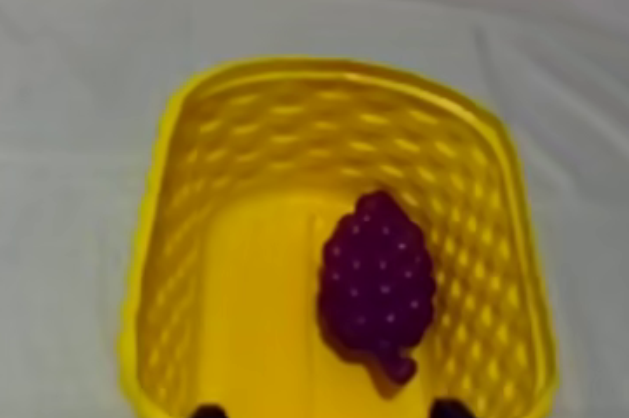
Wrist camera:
(1) Quick check: the grapes wider than 10 cm?
Solution: Nope.
(2) Length of the grapes (longest side)?
Solution: 10.7 cm end to end.
(3) Range to the grapes?
Solution: It's roughly 34.4 cm from the lens.
